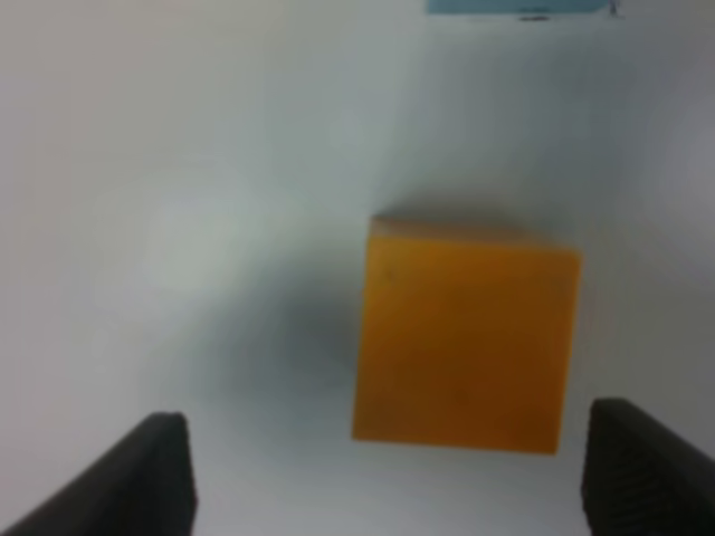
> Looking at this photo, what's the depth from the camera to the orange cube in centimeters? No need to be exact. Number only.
13
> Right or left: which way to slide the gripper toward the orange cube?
right
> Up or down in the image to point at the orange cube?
up
